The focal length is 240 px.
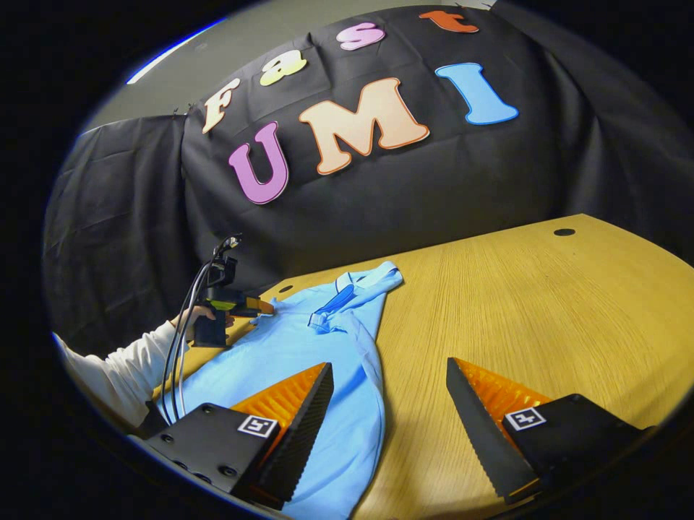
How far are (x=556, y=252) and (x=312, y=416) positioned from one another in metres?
0.466

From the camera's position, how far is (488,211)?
543 mm

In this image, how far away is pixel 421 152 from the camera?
1.833 ft

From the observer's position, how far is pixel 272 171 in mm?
749

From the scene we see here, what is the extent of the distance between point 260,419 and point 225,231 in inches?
40.18

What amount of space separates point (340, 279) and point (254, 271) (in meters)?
0.518

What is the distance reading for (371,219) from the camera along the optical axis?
0.695 meters

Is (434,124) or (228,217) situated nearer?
(434,124)

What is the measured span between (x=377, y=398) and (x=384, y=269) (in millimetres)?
408

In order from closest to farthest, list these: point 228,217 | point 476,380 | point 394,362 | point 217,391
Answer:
point 476,380 < point 394,362 < point 217,391 < point 228,217

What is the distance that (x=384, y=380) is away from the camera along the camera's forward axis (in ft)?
0.682

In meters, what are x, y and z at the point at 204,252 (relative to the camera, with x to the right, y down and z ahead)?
(-0.703, -0.047, 0.977)

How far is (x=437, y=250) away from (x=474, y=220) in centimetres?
15.0

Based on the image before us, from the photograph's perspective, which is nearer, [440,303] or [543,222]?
[440,303]

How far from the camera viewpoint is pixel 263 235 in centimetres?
86.7

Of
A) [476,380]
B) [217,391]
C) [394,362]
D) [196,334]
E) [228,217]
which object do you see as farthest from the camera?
[228,217]

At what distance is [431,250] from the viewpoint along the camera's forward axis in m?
0.616

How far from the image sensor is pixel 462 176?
53.6 centimetres

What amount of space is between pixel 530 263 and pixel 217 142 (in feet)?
3.926

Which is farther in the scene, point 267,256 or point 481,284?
point 267,256

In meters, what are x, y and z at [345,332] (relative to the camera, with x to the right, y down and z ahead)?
(-0.004, 0.127, 0.343)

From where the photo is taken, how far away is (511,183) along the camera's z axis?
48.2cm

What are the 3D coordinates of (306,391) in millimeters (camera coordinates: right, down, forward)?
(-24, 77, 102)
